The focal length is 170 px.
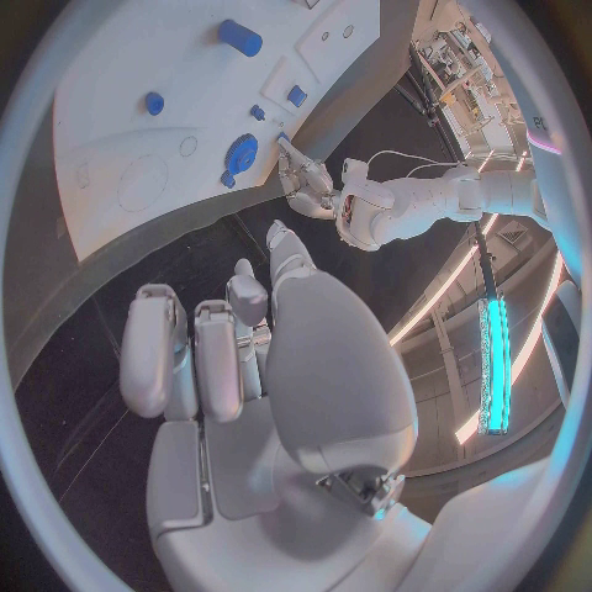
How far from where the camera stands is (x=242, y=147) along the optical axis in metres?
0.21

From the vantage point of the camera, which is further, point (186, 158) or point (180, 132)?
point (186, 158)

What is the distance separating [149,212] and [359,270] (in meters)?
1.12

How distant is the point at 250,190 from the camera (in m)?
0.38

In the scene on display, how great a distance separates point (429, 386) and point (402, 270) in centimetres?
223.8

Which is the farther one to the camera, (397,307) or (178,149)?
(397,307)

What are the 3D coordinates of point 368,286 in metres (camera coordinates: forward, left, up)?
(1.091, -0.540, 0.051)

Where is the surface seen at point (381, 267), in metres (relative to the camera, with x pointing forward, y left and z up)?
(1.044, -0.627, 0.160)

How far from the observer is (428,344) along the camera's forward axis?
2329 mm

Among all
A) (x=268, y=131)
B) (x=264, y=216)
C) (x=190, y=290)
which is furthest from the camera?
(x=264, y=216)

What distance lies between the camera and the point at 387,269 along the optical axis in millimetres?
1042

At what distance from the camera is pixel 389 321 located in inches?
45.37

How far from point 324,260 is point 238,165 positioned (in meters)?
0.90

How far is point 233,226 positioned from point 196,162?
82.8 cm

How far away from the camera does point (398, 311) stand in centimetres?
112.1

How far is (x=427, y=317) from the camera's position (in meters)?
2.33

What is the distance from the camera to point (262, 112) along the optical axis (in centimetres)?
17.5

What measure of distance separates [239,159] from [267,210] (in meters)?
0.81

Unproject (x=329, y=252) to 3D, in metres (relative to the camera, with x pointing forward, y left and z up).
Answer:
(1.055, -0.255, 0.228)

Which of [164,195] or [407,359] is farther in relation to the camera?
[407,359]

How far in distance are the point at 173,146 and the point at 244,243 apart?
2.907 feet

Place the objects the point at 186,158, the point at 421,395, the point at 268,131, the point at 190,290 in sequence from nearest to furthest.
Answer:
the point at 186,158 < the point at 268,131 < the point at 190,290 < the point at 421,395

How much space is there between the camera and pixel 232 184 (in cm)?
25.6
